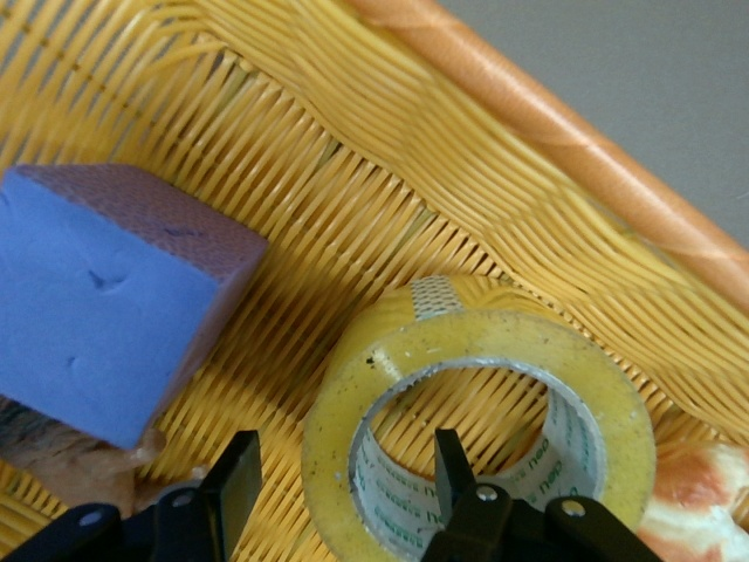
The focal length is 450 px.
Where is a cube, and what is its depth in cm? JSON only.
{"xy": [107, 293], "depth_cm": 11.9}
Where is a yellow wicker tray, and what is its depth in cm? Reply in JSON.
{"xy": [550, 135], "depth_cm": 10.3}
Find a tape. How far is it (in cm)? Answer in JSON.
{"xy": [486, 336], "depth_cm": 12.7}
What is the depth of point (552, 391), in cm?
18.3
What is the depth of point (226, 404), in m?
0.191
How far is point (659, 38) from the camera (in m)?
0.164
